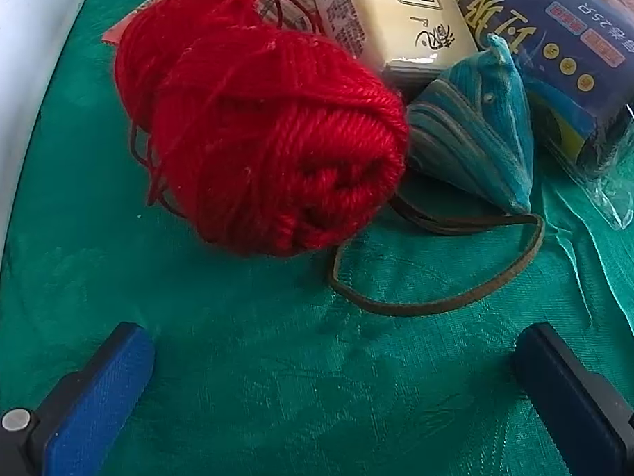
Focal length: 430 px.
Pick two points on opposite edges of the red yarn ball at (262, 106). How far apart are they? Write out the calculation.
Physical size ≈ 5.5 cm
Opposite edges: (179, 208), (320, 37)
Apparent size = √((320 - 179)² + (208 - 37)²) = 222 px
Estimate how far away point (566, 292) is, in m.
0.12
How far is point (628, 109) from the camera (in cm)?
11.5
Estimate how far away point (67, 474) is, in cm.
5.8
